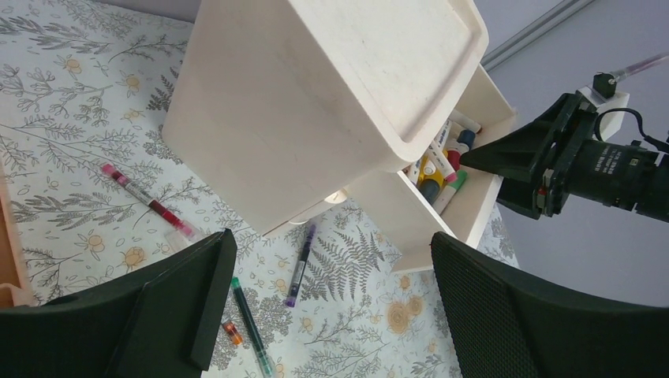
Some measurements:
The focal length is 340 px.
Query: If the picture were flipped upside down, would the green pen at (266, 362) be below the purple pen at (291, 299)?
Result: no
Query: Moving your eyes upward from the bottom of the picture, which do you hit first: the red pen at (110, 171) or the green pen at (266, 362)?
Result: the green pen
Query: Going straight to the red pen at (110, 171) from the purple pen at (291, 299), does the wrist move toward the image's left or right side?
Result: left
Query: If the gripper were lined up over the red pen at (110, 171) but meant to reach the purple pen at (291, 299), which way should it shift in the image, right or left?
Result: right
